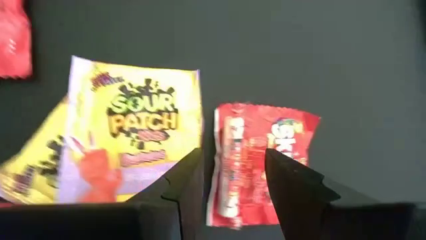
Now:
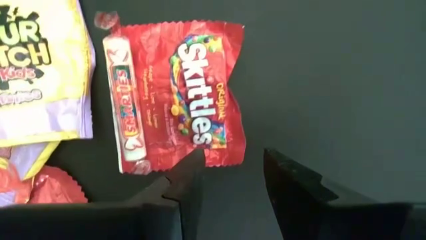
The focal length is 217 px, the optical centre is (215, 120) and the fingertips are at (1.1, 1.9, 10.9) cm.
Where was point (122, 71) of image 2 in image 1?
[238, 143]
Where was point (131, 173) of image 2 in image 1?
[230, 228]
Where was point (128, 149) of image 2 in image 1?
[229, 207]
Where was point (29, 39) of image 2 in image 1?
[165, 108]
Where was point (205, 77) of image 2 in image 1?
[292, 151]
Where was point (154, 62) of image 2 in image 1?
[254, 136]
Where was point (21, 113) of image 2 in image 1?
[151, 170]
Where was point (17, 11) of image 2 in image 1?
[157, 84]
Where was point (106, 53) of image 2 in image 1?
[227, 128]
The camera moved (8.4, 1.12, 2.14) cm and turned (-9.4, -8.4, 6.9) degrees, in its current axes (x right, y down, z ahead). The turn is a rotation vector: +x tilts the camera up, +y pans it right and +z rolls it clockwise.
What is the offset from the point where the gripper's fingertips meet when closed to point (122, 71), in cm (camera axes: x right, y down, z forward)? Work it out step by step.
In image 1: (238, 143)
Lens distortion: small
Without the rotation = (238, 143) rotated by (9.4, 8.4, -6.9) degrees = (271, 103)
Parallax in x = 271 - 122 = 149 px
Pixels from centre = 271 - 215 = 56 px
Depth = (focal length · move right - pixels from centre · move ahead) / parallax = (217 · 8.4 - 56 · 2.14) / 149 = (1822.8 - 119.84) / 149 = 1702.96 / 149 = 11.4 cm
Right of the camera = (x - centre x) · depth / focal length = (122 - 215) · 11.4 / 217 = -4.9 cm
Down from the camera = (y - centre y) · depth / focal length = (71 - 120) · 11.4 / 217 = -2.6 cm
From the fingertips = (right, down, depth) - fingertips = (-4.9, -2.6, 11.4) - (1.1, 1.9, 10.9) = (-6.0, -4.5, 0.5) cm
Between the fingers? no
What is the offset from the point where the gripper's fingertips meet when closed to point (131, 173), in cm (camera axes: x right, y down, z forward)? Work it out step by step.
In image 1: (230, 228)
Lens distortion: small
Without the rotation = (230, 228) rotated by (9.4, 8.4, -6.9) degrees = (271, 184)
Parallax in x = 271 - 131 = 140 px
Pixels from centre = 271 - 215 = 56 px
Depth = (focal length · move right - pixels from centre · move ahead) / parallax = (217 · 8.4 - 56 · 2.14) / 140 = (1822.8 - 119.84) / 140 = 1702.96 / 140 = 12.2 cm
Right of the camera = (x - centre x) · depth / focal length = (131 - 215) · 12.2 / 217 = -4.7 cm
Down from the camera = (y - centre y) · depth / focal length = (173 - 120) · 12.2 / 217 = 3.0 cm
From the fingertips = (right, down, depth) - fingertips = (-4.7, 3.0, 12.2) - (1.1, 1.9, 10.9) = (-5.8, 1.1, 1.3) cm
Between the fingers? no
